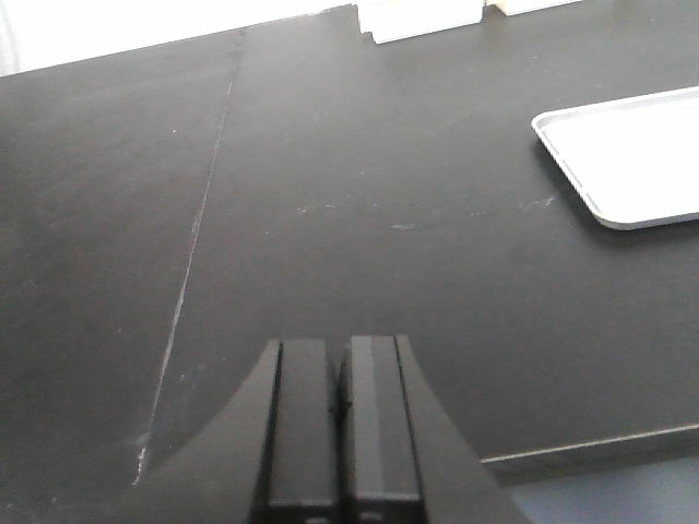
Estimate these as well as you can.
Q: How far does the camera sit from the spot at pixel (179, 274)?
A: Approximately 363 millimeters.
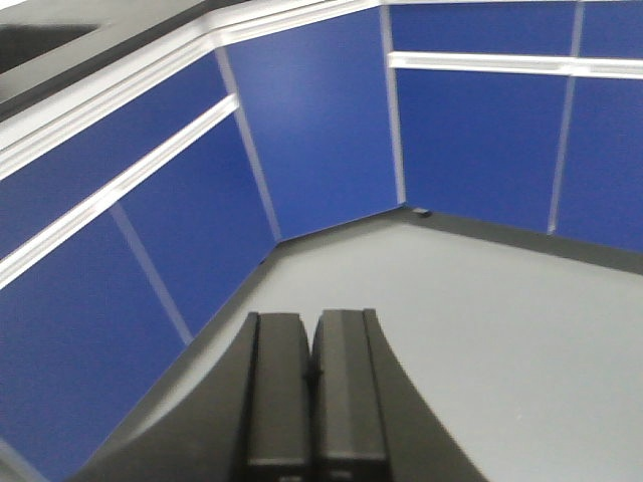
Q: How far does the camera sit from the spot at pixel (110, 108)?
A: Approximately 872 millimeters.
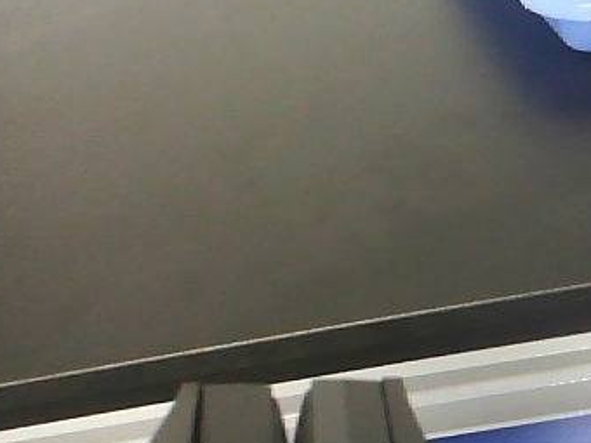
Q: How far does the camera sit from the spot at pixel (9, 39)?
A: Approximately 560 millimeters.
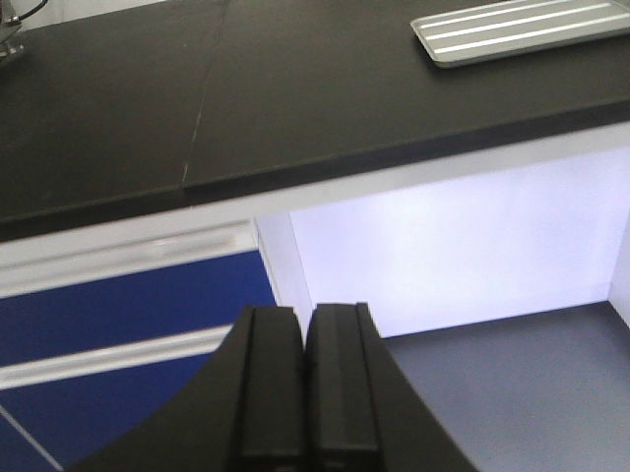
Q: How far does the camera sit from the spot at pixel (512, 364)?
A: Approximately 1055 millimeters.
